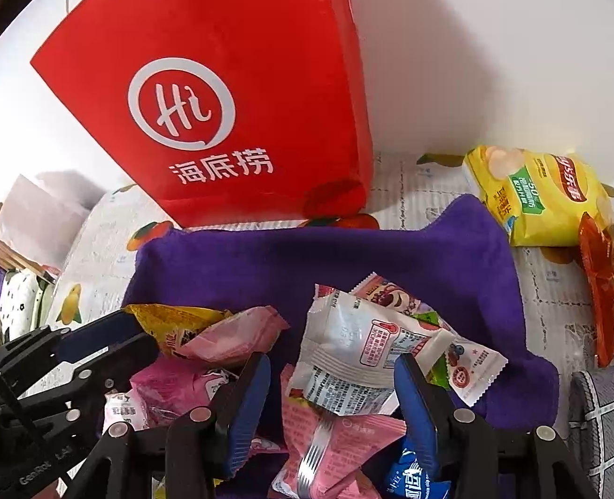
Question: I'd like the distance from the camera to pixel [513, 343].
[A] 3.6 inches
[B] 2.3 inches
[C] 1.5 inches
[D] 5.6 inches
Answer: [D]

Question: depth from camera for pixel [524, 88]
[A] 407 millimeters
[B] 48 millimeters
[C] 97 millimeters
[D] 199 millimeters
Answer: [D]

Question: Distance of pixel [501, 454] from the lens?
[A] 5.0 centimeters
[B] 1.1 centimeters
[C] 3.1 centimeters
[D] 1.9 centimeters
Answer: [A]

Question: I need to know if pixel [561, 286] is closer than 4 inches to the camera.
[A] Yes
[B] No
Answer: [B]

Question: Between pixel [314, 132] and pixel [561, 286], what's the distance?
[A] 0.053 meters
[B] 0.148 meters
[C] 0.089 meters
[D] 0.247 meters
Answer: [D]

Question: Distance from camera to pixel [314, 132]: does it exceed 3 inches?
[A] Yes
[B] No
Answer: [A]

